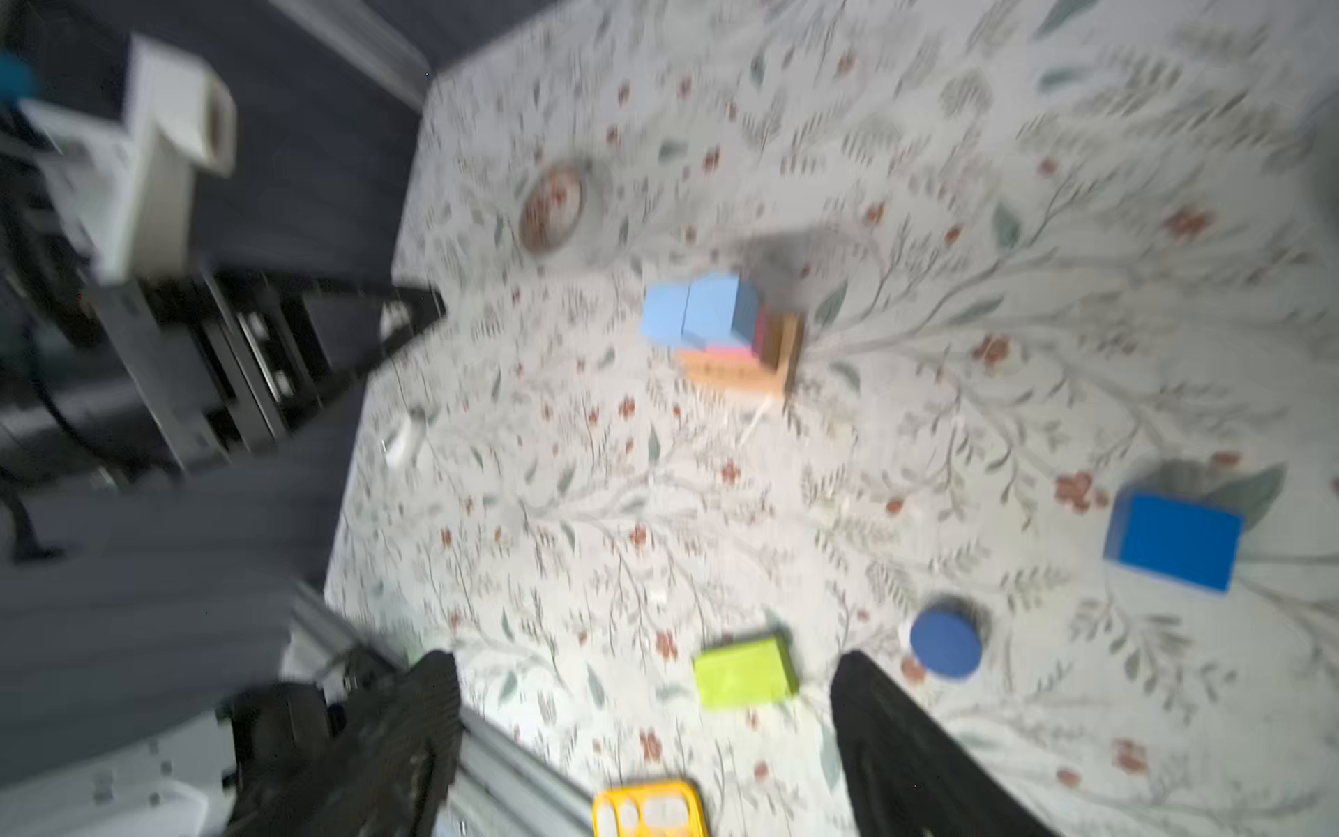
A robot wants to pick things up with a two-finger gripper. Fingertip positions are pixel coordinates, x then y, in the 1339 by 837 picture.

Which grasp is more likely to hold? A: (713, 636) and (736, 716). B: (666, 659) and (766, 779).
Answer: A

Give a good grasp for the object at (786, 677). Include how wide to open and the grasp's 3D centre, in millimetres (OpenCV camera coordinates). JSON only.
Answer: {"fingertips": [[734, 624], [759, 720]], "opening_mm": 52, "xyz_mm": [63, 154, 295]}

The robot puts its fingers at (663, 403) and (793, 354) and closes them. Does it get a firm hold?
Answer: No

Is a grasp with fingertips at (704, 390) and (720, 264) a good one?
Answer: Yes

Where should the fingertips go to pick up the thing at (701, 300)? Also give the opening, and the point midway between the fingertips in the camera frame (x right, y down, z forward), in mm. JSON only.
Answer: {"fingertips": [[660, 368], [777, 283]], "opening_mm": 86, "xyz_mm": [42, -45, 284]}

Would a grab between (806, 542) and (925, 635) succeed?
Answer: No

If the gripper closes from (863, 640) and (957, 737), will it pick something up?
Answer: No

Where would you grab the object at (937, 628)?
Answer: [[891, 615], [1006, 665]]

